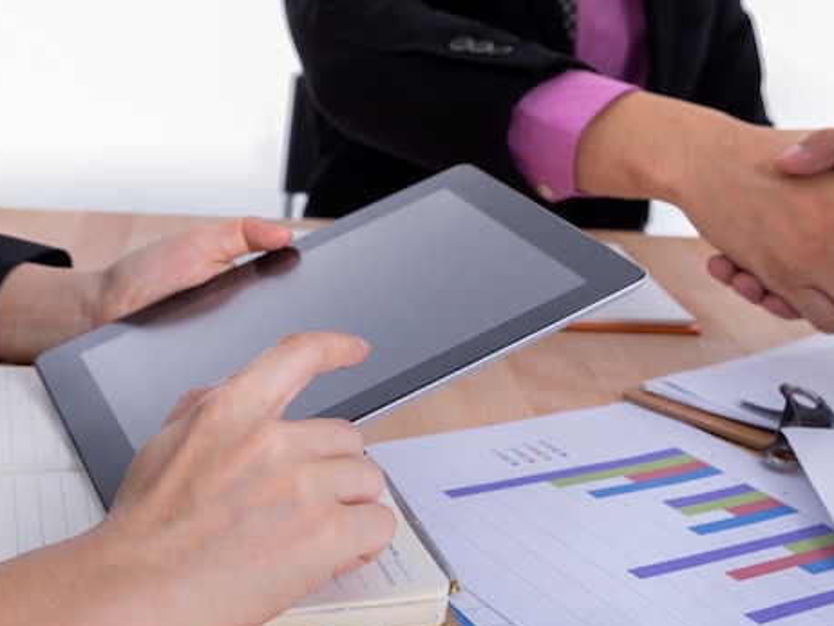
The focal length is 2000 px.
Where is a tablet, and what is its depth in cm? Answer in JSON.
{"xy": [351, 281], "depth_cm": 80.6}
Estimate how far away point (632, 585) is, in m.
0.71
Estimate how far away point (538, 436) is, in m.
0.84
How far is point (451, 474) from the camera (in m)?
0.79
